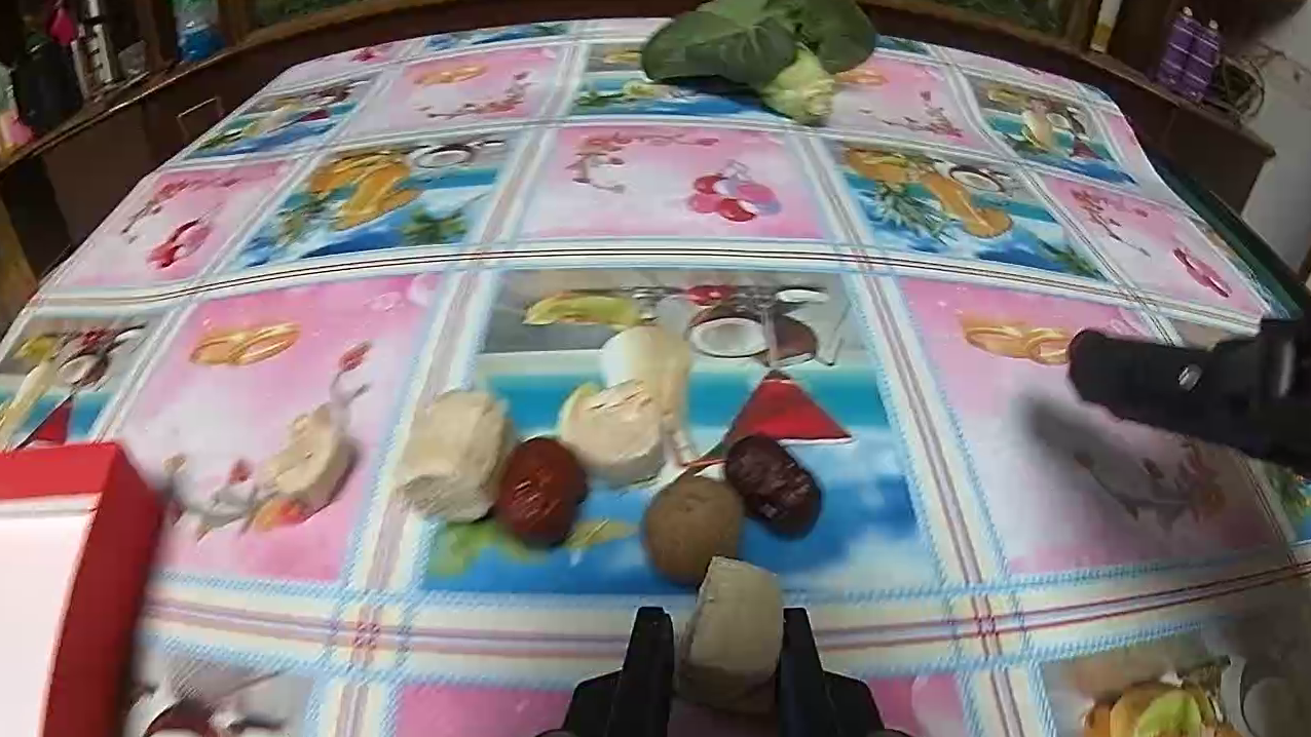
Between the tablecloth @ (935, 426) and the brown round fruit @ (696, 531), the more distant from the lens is the tablecloth.
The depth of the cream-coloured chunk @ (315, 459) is 13.7 centimeters.
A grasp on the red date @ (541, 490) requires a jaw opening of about 2.0 centimeters.
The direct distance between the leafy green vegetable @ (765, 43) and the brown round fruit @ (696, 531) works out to 30.8 centimeters.
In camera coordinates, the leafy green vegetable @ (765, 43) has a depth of 30.3 centimeters.
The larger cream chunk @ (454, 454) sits 13.1 centimeters from the camera.
